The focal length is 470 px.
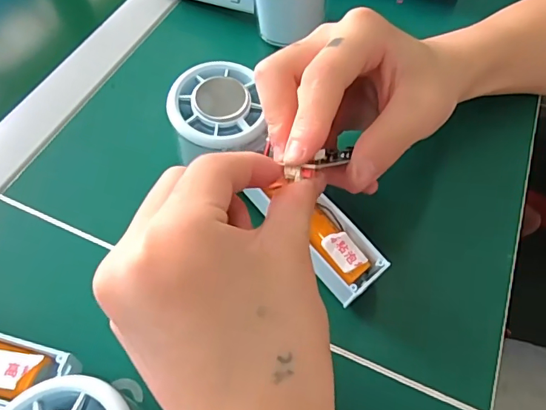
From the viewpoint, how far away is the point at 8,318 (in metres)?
0.257

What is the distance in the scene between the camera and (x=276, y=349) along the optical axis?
15.6cm

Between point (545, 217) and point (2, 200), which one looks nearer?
point (2, 200)

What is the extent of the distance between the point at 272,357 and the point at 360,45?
0.140 m

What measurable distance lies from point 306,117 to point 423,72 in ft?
0.250

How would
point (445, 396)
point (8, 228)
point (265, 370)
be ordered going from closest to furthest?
point (265, 370) → point (445, 396) → point (8, 228)

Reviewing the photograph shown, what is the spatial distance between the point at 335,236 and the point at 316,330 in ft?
0.273

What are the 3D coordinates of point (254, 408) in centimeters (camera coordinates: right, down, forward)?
(-0.5, 6.4, 15.5)

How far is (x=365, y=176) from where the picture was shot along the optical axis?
0.717 feet

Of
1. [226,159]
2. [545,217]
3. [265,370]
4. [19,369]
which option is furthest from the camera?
[545,217]

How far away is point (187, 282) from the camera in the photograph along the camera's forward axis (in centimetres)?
14.6

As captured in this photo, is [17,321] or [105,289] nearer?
[105,289]

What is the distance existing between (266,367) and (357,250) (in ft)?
0.342

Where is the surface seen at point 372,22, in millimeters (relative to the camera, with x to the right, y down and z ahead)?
(49, -89, 219)

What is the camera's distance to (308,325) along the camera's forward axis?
16.6 centimetres

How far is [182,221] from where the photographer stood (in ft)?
0.495

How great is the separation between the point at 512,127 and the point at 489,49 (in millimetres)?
72

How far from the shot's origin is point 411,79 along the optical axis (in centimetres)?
22.8

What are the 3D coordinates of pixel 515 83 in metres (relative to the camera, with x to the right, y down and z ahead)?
(0.165, -0.083, 0.306)

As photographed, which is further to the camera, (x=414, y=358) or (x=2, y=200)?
(x=2, y=200)

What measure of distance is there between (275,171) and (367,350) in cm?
11.1

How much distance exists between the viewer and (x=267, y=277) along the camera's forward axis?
0.167 m

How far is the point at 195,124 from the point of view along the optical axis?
0.827ft
